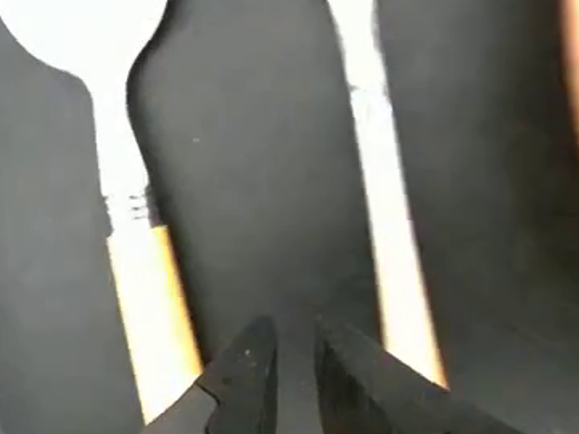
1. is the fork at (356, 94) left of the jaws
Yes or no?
no
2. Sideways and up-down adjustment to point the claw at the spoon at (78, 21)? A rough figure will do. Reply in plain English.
The in-plane displacement between the gripper axis and the spoon at (78, 21) amounts to 5cm to the left and 7cm up.
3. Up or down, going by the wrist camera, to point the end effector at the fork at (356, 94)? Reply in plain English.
Aiming the end effector at the fork at (356, 94) requires, in the camera image, a move up.
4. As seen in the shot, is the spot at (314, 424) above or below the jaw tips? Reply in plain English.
The spot at (314, 424) appears below the jaw tips in the shot.
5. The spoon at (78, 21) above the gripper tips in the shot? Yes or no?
Yes.
